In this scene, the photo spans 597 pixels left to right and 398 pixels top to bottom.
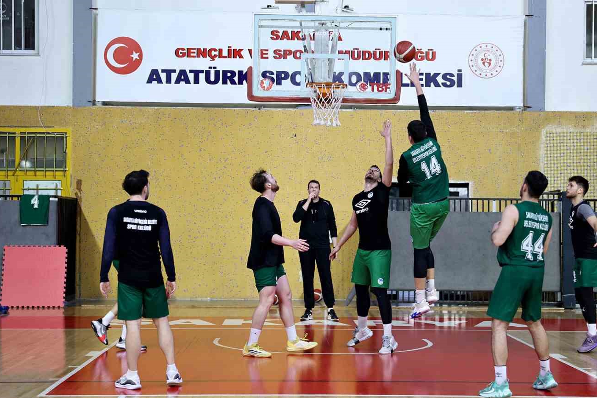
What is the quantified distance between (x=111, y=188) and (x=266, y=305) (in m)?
8.12

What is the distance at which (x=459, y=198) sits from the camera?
555 inches

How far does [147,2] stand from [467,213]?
8.16m

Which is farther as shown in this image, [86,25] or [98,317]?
[86,25]

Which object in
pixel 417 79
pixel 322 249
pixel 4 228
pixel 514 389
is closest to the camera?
pixel 514 389

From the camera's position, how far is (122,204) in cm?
664

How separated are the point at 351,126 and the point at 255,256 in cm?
761

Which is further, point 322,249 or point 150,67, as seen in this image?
point 150,67

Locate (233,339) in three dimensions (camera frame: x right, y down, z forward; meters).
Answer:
(-0.88, 1.90, 9.62)

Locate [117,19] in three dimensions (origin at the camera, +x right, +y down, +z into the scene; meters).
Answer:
(-3.87, -3.85, 15.25)

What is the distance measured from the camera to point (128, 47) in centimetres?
1523

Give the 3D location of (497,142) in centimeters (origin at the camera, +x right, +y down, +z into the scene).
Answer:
(432, -122, 1527)

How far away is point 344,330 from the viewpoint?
1051cm

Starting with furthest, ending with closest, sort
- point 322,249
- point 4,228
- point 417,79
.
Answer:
point 4,228 > point 322,249 > point 417,79

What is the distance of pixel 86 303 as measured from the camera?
1451 cm

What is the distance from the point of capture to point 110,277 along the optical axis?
49.2 ft

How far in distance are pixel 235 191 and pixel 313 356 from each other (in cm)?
732

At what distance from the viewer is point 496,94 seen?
50.4 ft

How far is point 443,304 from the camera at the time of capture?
46.2ft

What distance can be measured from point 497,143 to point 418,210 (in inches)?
324

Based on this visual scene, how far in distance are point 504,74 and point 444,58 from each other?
1361 millimetres

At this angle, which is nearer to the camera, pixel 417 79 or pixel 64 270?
pixel 417 79

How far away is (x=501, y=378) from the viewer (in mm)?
6246
